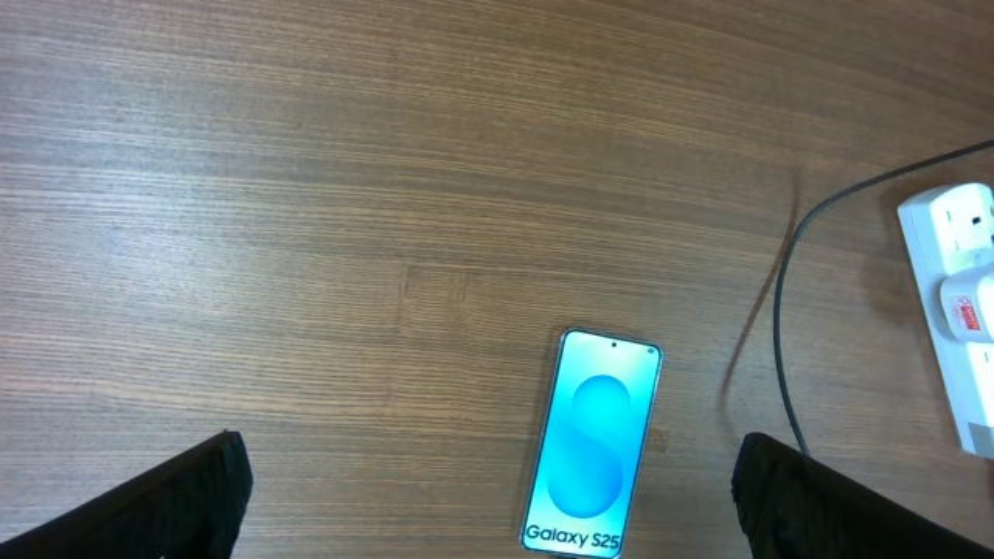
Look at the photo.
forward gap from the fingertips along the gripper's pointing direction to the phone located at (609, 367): 19.9 cm.
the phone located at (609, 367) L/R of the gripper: Right.
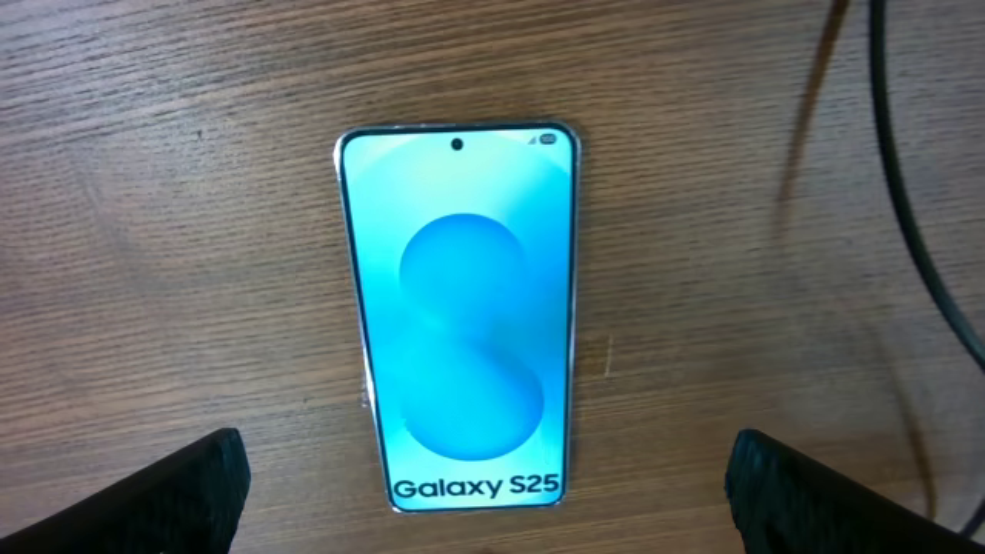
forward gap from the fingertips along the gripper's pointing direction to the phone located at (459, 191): 7.6 cm.
